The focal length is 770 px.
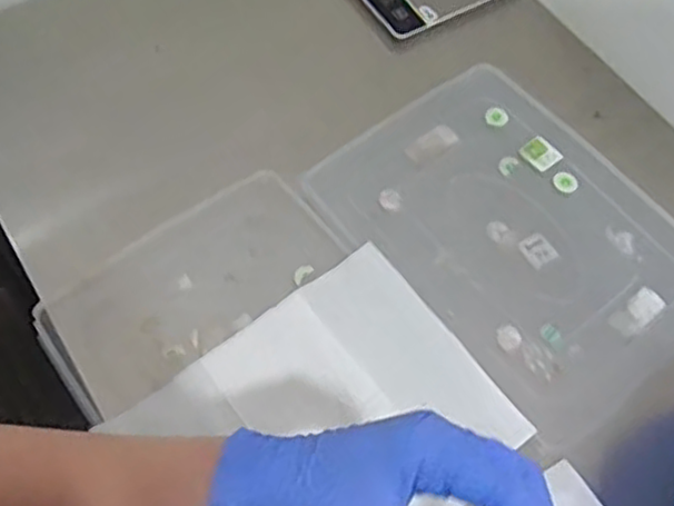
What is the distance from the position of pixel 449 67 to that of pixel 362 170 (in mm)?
169

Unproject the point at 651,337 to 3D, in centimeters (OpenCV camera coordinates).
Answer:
(28.8, 7.7, 73.7)

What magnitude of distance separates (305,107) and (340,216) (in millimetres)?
131

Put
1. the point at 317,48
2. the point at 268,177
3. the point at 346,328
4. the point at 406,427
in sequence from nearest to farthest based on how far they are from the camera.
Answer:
the point at 406,427, the point at 346,328, the point at 268,177, the point at 317,48

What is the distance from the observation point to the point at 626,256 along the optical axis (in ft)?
2.525

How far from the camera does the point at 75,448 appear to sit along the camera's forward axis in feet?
1.206

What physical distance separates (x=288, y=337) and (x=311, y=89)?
0.939 ft

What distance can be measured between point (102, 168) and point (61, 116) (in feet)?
0.282

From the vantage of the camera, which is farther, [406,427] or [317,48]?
[317,48]

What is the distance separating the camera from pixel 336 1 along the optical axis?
0.863m

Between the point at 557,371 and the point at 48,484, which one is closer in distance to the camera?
the point at 48,484

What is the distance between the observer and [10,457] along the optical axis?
1.199 feet

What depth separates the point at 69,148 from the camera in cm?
79.5

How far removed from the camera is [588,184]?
31.80 inches

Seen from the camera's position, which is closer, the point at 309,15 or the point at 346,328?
the point at 346,328

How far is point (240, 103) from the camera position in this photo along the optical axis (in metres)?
0.817

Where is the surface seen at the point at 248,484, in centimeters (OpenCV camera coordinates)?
(-3.9, 10.2, 34.2)

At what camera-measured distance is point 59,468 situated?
0.359 meters

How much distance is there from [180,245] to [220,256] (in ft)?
0.131

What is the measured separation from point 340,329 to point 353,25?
0.369m

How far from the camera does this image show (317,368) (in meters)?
0.665

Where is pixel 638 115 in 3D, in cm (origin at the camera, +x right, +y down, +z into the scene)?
(33.1, -15.2, 87.2)

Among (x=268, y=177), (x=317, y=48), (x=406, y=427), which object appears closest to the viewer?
(x=406, y=427)
